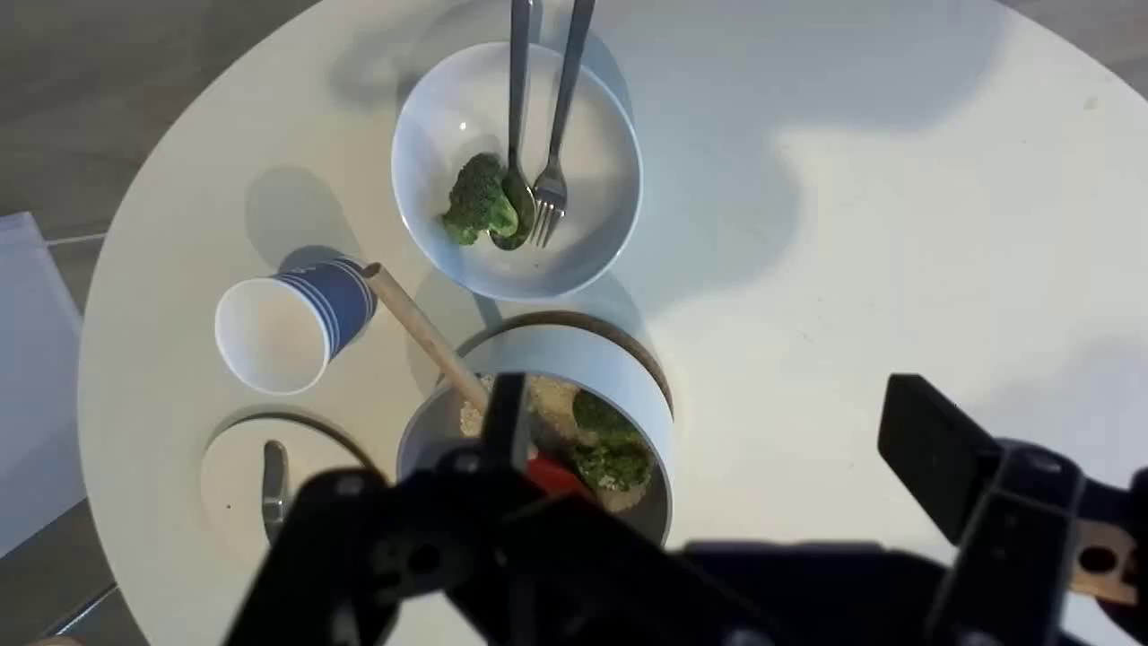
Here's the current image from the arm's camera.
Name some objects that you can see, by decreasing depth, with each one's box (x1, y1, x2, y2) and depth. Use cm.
- green broccoli: [570, 436, 653, 491]; 54.0 cm
- green broccoli: [572, 389, 638, 434]; 53.8 cm
- metal fork: [531, 0, 595, 248]; 50.1 cm
- white bowl: [392, 42, 642, 301]; 49.7 cm
- metal spoon: [491, 0, 536, 250]; 49.4 cm
- white bowl: [397, 325, 674, 543]; 47.0 cm
- blue paper cup: [215, 258, 378, 395]; 46.9 cm
- green broccoli: [442, 153, 518, 245]; 46.7 cm

